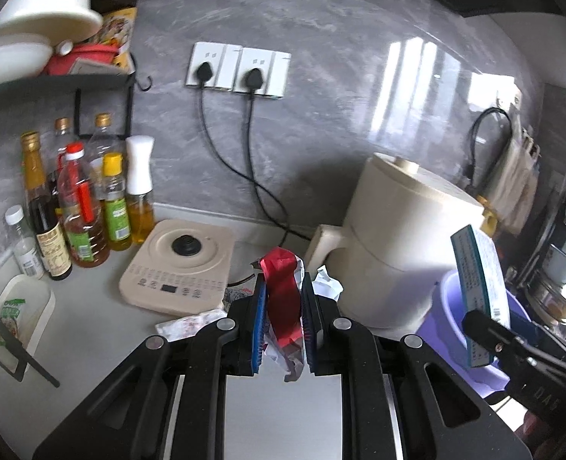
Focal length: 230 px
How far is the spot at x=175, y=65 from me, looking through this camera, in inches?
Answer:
Around 12.4 inches.
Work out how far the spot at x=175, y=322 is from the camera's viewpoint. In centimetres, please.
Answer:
Roughly 27.1 centimetres.
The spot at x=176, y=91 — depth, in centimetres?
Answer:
The camera is 34.2 centimetres from the spot at x=176, y=91.
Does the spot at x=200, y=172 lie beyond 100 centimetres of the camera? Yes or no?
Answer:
No.
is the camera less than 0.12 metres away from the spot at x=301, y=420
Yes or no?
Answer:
No.
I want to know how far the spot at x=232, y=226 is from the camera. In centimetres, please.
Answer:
Somewhere near 48.5 centimetres.
